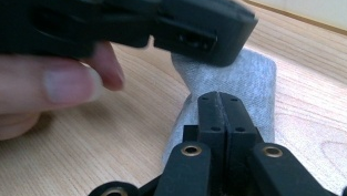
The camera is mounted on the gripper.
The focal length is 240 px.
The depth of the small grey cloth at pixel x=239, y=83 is 9.6 cm.
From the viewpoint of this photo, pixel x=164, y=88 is 15.8 cm away.
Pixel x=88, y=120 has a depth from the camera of 15.4 cm.
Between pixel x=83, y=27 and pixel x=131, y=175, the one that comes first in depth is pixel x=83, y=27.
